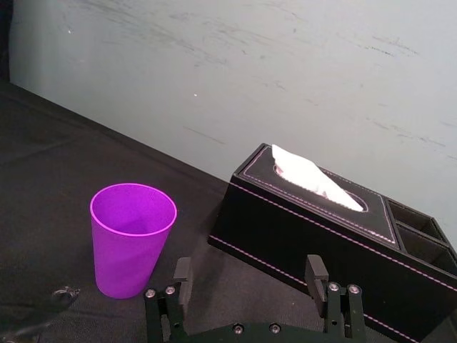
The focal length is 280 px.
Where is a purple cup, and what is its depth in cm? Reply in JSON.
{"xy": [133, 214], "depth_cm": 25.0}
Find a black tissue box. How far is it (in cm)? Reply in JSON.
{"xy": [389, 249], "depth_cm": 25.2}
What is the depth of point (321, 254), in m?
0.278
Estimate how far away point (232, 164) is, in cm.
72.8
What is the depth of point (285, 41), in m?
0.587
